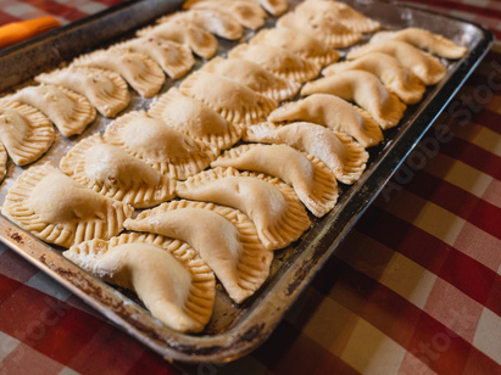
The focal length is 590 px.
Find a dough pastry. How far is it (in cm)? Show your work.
Location: (154, 275)
Opposite edges: (83, 242), (212, 304)
Apparent size = √((212 − 83)² + (304 − 242)²) = 143 px
Real size ≈ 8.5 cm
Distance from the camera = focal length × real size ÷ apparent size = 590 × 8.5 ÷ 143 = 35.1 cm
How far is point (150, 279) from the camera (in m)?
0.341
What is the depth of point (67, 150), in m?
0.470
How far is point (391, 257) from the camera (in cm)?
39.5
